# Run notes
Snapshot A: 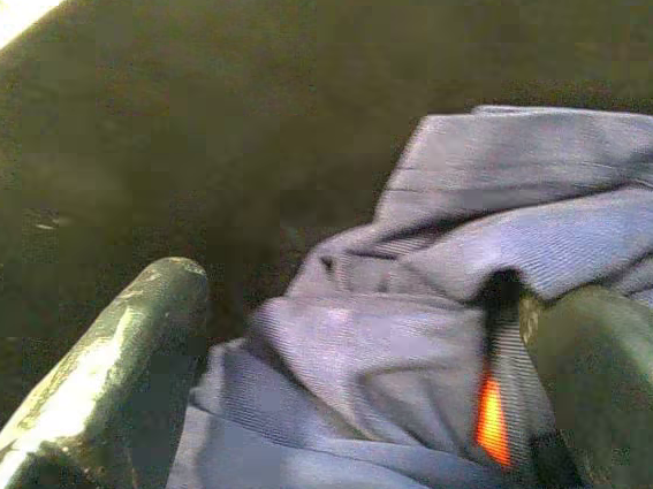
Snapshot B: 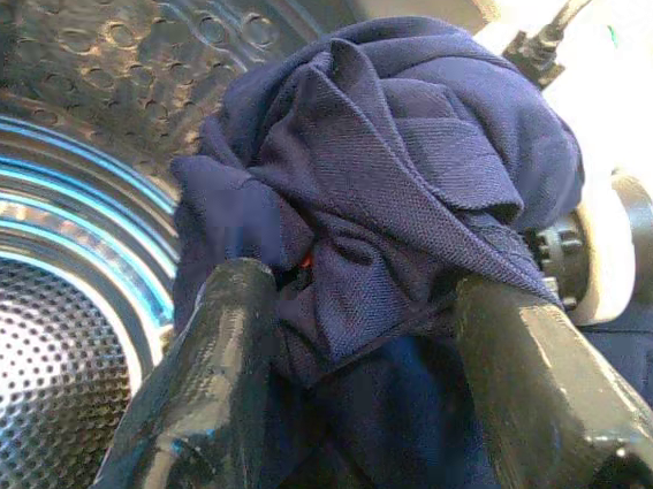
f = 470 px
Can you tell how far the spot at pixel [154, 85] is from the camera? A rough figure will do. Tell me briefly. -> It's about 43 centimeters away.
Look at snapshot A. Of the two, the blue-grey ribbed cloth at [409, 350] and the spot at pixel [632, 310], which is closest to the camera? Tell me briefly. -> That would be the spot at pixel [632, 310].
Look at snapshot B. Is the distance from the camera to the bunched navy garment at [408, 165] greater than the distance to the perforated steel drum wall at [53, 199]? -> no
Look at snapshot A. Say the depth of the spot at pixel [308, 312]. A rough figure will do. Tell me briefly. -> 12 centimeters, roughly.
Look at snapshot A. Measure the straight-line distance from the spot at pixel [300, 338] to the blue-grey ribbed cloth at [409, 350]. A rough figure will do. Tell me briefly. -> Around 3 centimeters.
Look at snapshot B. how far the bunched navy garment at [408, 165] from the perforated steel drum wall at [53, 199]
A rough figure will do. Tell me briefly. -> The distance is about 53 centimeters.
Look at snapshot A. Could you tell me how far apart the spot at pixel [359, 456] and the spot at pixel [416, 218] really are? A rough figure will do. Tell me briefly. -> Straight line: 6 centimeters.
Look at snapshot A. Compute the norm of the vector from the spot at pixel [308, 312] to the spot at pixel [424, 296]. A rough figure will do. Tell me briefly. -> About 3 centimeters.
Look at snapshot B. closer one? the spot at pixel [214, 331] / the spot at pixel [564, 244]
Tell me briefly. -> The spot at pixel [214, 331] is in front.
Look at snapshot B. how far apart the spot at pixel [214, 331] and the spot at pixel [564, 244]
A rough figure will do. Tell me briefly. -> Straight line: 11 centimeters.
